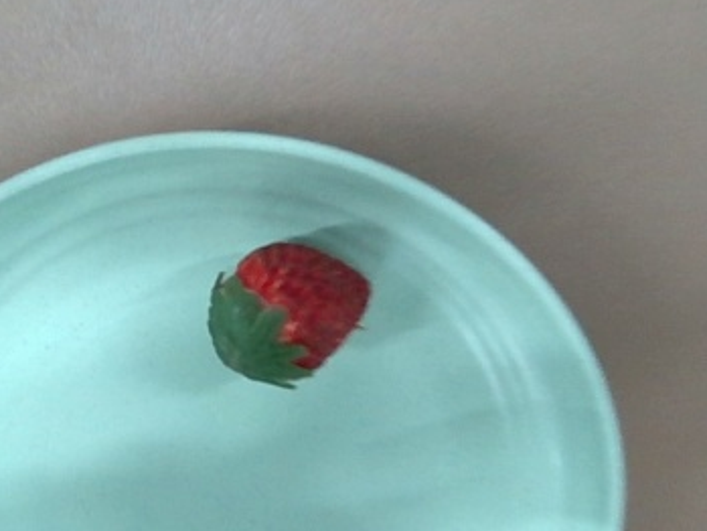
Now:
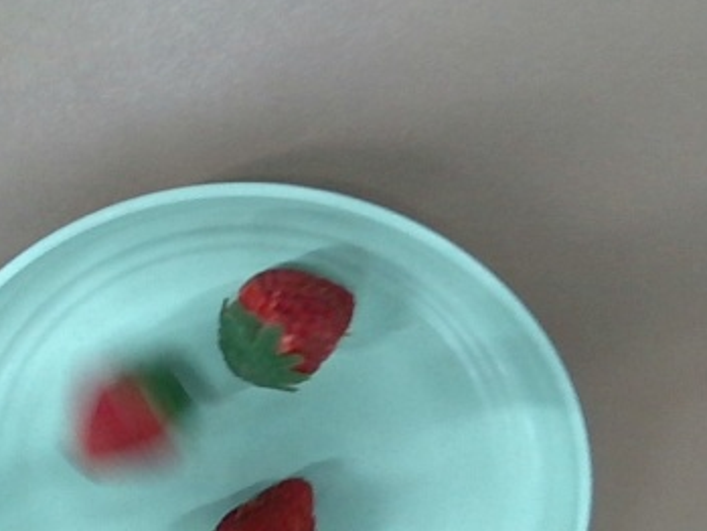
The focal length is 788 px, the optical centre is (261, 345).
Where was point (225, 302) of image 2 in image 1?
[220, 277]
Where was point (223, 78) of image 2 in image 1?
[243, 12]
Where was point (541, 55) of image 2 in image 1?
[614, 25]
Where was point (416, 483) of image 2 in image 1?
[417, 505]
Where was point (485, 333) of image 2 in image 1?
[517, 341]
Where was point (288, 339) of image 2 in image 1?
[292, 327]
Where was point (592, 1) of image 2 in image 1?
out of view
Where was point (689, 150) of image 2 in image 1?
out of view
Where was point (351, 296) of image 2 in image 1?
[367, 283]
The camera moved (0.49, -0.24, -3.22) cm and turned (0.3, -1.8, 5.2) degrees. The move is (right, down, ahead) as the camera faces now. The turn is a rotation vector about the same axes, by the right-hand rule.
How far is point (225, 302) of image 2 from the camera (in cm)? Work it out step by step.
In image 1: (220, 277)
Lens distortion: small
Without the rotation = (220, 277) rotated by (-0.3, 1.8, -5.2) degrees = (239, 284)
Parallax in y = 284 - 302 = -18 px
Pixels from centre = 284 - 345 = -61 px
Depth = (focal length * move down - pixels from centre * move ahead) / parallax = (788 * (-0.24) - (-61) * (-3.22)) / (-18) = (-189.12 - 196.42) / (-18) = -385.54 / (-18) = 21.4 cm
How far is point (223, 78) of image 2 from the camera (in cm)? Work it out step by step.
In image 1: (243, 12)
Lens distortion: small
Without the rotation = (243, 12) rotated by (-0.3, 1.8, -5.2) degrees = (238, 19)
Parallax in y = 19 - 78 = -59 px
Pixels from centre = 19 - 345 = -326 px
Depth = (focal length * move down - pixels from centre * move ahead) / parallax = (788 * (-0.24) - (-326) * (-3.22)) / (-59) = (-189.12 - 1049.72) / (-59) = -1238.84 / (-59) = 21.0 cm
